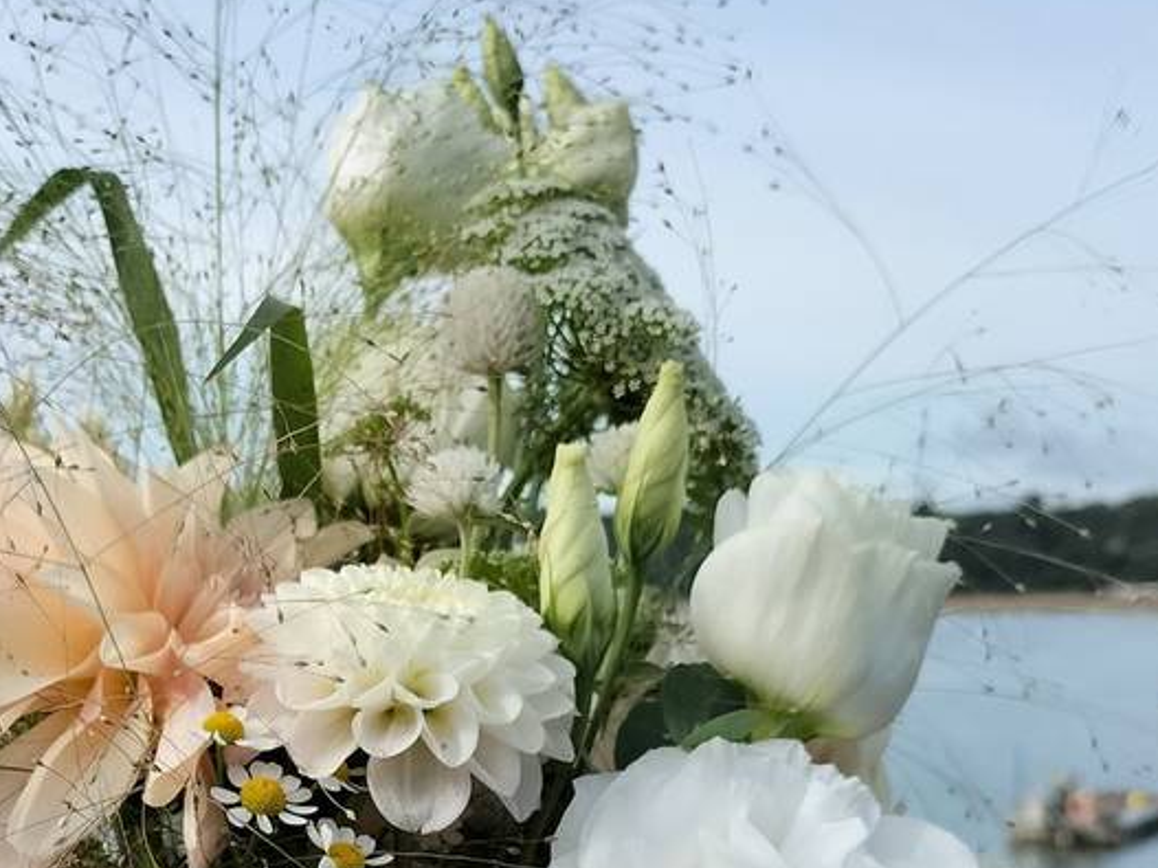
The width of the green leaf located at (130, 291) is one centimetre.
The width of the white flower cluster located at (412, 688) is six centimetres.
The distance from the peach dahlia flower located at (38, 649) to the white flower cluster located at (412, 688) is eight centimetres.
